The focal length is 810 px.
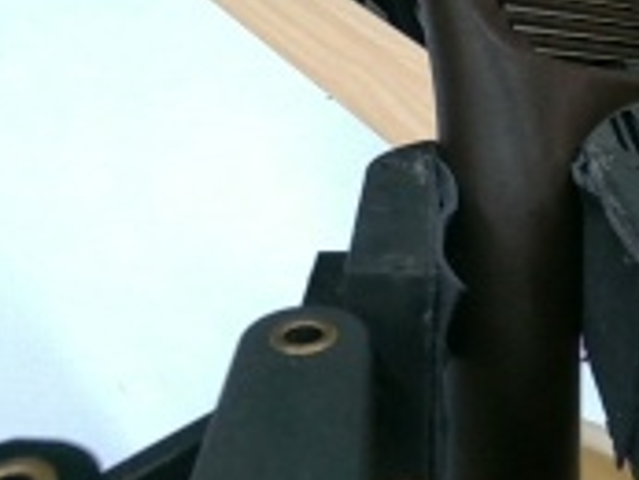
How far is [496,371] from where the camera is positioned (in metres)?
0.094

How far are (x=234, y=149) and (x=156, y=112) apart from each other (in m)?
0.041

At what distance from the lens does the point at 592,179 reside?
0.299 ft

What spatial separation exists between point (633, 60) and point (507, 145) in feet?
0.096

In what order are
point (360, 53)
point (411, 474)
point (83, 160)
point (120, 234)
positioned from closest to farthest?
point (411, 474), point (120, 234), point (83, 160), point (360, 53)

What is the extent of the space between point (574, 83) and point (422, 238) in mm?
34

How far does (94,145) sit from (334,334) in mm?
287

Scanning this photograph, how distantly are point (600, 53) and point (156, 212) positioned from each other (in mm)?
232

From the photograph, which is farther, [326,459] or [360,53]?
[360,53]

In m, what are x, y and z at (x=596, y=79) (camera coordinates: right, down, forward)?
(0.036, -0.021, 0.100)

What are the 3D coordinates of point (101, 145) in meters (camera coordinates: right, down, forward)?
(-0.087, -0.039, 0.340)

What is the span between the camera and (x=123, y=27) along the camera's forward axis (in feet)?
1.334

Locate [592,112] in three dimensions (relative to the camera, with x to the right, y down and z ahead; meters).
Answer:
(0.035, -0.016, 0.100)

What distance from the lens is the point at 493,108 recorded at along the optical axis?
0.097 meters

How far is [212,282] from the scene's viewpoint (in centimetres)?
29.1

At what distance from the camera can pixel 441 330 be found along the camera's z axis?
77 millimetres

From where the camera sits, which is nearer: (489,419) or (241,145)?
(489,419)

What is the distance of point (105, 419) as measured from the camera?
0.820 feet

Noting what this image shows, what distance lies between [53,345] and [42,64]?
0.163m

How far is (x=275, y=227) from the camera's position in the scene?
0.312 meters

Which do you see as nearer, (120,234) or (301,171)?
(120,234)

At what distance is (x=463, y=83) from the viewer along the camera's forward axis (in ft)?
0.325

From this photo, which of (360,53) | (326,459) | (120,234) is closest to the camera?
(326,459)
